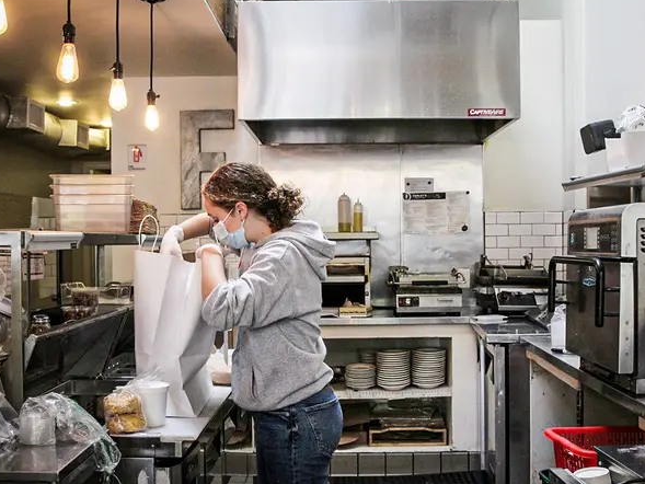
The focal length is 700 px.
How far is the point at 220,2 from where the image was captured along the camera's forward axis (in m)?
4.47

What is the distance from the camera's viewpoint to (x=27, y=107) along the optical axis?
667 centimetres

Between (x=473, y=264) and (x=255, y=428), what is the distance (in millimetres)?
3132

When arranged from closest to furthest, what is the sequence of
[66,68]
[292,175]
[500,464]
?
[66,68] < [500,464] < [292,175]

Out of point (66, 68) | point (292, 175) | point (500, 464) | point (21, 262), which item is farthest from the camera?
point (292, 175)

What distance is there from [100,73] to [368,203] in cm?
249

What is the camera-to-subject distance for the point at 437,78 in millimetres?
4501

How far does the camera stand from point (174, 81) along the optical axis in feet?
17.7

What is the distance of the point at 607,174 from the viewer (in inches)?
134

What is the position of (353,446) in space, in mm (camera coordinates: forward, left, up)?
(4478, -196, -1305)

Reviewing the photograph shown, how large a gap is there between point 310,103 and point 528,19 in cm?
232

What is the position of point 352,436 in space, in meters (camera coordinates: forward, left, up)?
(4.51, -0.19, -1.25)

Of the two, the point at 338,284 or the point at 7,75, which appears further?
the point at 7,75

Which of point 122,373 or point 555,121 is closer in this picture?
point 122,373

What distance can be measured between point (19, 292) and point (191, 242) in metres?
3.22

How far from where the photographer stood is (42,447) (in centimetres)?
206

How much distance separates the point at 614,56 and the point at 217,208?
3.14m

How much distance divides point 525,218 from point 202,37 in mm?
2615

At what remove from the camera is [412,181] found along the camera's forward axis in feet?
16.8

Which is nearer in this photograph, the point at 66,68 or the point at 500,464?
the point at 66,68

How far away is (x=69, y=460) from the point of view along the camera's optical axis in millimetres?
1944

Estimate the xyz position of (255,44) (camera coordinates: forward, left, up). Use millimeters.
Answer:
(4498, 425, 1257)

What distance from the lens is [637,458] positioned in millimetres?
2226
